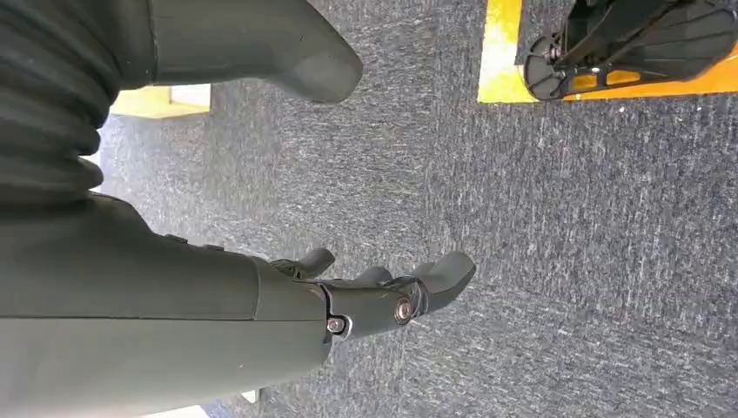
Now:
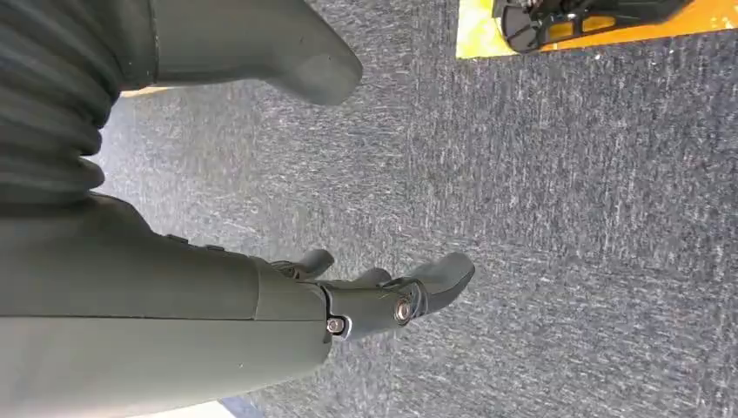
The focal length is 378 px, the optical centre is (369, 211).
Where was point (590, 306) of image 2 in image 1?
[610, 364]
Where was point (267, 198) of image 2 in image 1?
[282, 227]
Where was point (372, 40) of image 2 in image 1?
[393, 79]
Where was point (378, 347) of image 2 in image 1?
[386, 387]
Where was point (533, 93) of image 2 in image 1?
[555, 141]
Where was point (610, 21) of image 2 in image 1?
[635, 76]
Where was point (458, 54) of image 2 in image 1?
[479, 98]
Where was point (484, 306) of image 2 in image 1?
[497, 355]
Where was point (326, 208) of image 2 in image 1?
[341, 241]
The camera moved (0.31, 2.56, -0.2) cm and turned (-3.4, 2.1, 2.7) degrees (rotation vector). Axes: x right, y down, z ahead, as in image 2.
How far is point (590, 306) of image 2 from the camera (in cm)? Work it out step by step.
Same point in image 1: (610, 364)
Lens distortion: small
Corrected for the turn = (610, 364) rotated by (3.4, -2.1, -2.7) degrees = (592, 325)
Disparity in y = 325 - 306 = 19 px
Pixels from centre = 325 - 211 = 114 px
Depth = (focal length * move down - pixels from centre * move ahead) / disparity = (378 * 2.56 - 114 * (-0.2)) / 19 = (967.68 - (-22.8)) / 19 = 990.48 / 19 = 52.1 cm
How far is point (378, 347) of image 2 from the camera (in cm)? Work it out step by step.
Same point in image 1: (386, 387)
Lens distortion: small
Corrected for the turn = (386, 387) rotated by (3.4, -2.1, -2.7) degrees = (379, 360)
Disparity in y = 360 - 347 = 13 px
Pixels from centre = 360 - 211 = 149 px
Depth = (focal length * move down - pixels from centre * move ahead) / disparity = (378 * 2.56 - 149 * (-0.2)) / 13 = (967.68 - (-29.8)) / 13 = 997.48 / 13 = 76.7 cm
